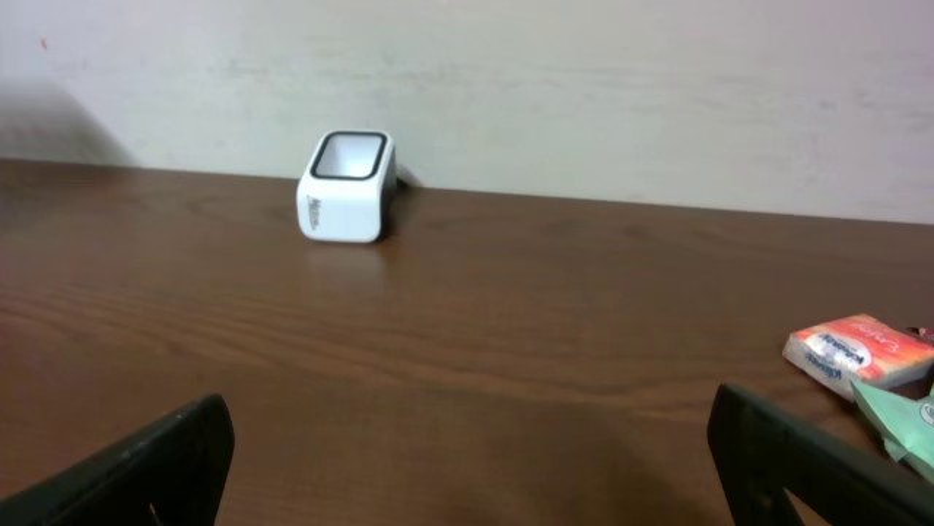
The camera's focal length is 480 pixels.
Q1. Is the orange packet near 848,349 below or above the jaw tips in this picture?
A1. above

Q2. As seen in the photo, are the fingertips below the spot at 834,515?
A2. no

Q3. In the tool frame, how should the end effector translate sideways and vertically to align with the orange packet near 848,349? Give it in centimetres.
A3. right 27.7, down 12.8

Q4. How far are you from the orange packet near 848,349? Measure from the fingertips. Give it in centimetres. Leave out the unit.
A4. 37.2

